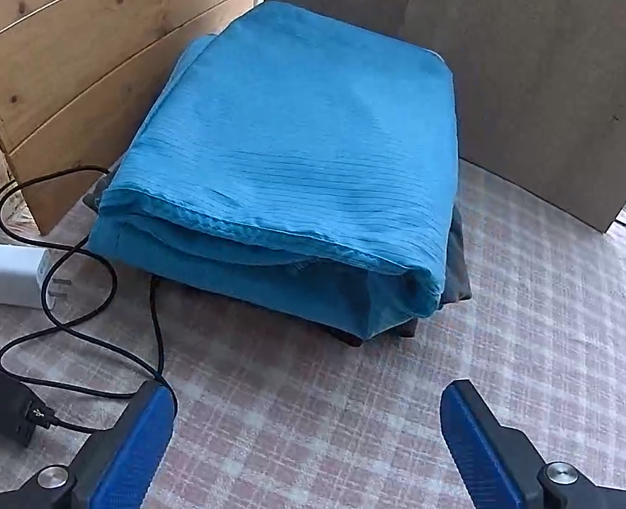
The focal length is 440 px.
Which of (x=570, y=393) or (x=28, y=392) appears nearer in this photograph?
(x=28, y=392)

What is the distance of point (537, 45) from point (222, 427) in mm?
453

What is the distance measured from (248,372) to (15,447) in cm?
15.5

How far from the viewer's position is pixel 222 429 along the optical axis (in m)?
0.228

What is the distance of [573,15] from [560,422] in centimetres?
39.3

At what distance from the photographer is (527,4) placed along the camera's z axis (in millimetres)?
355

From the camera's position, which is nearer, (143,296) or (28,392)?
(28,392)

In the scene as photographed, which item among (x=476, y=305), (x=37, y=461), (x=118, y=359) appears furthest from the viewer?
(x=476, y=305)

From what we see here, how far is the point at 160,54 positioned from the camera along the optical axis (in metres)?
0.402

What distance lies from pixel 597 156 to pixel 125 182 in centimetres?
48.6

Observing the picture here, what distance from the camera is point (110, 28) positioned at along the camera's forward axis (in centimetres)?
31.7

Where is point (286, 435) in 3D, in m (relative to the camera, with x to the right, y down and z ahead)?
(-0.015, 0.103, 0.234)

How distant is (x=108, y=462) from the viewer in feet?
0.231

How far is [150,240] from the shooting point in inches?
9.84

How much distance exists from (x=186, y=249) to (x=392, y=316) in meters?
0.127

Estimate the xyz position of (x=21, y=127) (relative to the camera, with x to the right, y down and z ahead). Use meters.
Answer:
(-0.217, -0.096, 0.263)

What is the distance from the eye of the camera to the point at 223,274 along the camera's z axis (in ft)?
0.854

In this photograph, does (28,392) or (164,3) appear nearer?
(28,392)

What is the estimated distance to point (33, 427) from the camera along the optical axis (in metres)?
0.198

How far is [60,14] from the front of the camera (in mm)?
258

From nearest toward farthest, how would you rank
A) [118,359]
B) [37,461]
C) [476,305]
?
1. [37,461]
2. [118,359]
3. [476,305]

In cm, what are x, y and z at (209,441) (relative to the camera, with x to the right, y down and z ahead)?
(-5.7, 10.3, 22.2)

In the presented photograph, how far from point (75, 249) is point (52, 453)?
0.148 meters
